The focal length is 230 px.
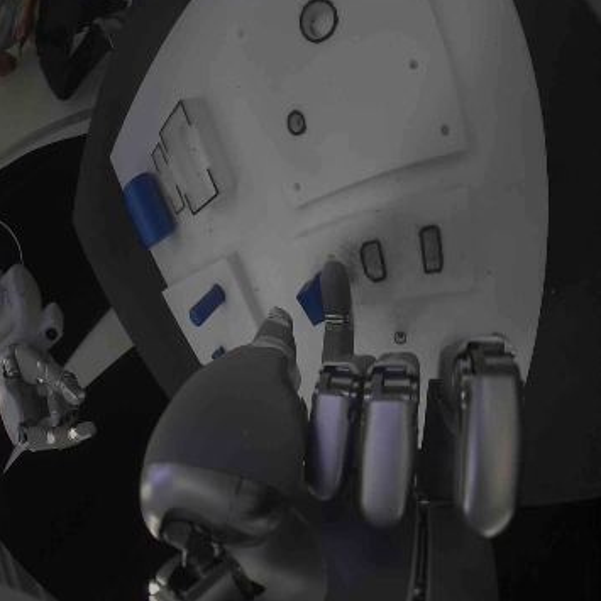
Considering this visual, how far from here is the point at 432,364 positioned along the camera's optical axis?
0.16 m

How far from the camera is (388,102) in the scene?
0.326 feet

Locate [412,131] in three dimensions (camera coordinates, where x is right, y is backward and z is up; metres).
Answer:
(0.057, -0.101, 0.071)

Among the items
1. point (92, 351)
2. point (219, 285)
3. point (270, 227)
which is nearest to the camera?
point (270, 227)

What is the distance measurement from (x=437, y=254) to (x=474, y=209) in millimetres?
31

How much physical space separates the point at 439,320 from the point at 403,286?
36mm

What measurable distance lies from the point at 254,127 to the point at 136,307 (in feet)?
1.32

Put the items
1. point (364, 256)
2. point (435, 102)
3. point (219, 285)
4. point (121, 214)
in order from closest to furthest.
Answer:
1. point (435, 102)
2. point (364, 256)
3. point (219, 285)
4. point (121, 214)

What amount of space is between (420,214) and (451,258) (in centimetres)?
2.8

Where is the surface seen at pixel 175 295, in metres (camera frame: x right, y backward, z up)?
(-0.156, -0.265, 0.008)

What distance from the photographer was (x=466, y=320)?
5.36 inches

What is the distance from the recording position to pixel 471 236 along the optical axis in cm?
10.7

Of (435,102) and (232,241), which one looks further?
(232,241)

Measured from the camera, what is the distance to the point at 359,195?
0.14 metres

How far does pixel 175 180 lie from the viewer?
0.18 m

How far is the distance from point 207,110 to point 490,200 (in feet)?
0.64

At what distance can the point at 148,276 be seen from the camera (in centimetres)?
31.6

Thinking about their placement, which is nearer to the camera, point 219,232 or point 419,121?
point 419,121

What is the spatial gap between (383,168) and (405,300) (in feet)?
0.24

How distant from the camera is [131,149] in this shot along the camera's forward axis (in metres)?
0.20

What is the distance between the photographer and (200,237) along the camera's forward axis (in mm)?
218

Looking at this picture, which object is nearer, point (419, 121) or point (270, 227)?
point (419, 121)

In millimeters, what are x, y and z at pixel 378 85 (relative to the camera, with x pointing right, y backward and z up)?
(39, -97, 89)
